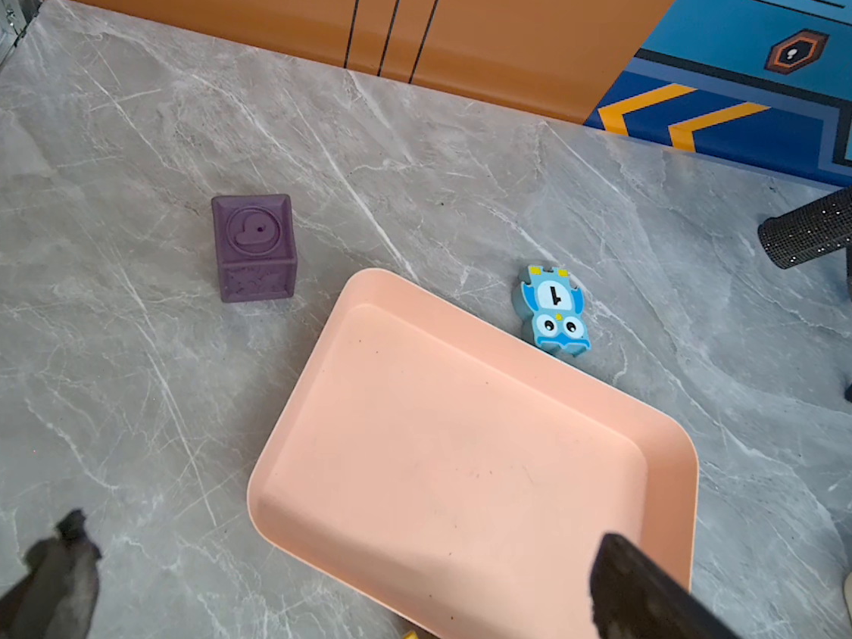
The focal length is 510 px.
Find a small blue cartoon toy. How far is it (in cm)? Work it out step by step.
Pixel: (549, 303)
Edges: (520, 315), (583, 306)
Size in pixels = sqrt((583 - 520)^2 + (315 - 306)^2) = 64 px
Physical size: about 5.3 cm
Distance from the camera = focal length * physical size / size in pixels = 510 * 5.3 / 64 = 42.2 cm
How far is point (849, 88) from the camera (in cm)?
49.7
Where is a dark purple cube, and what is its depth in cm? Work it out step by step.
Pixel: (251, 220)
Edges: (216, 250), (294, 243)
Size in pixels = sqrt((294 - 216)^2 + (250 - 243)^2) = 78 px
Physical size: about 5.3 cm
Distance from the camera = focal length * physical size / size in pixels = 510 * 5.3 / 78 = 34.7 cm
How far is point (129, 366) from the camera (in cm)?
35.1
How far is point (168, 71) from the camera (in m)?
0.48
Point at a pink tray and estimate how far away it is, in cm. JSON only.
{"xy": [453, 466], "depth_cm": 35.6}
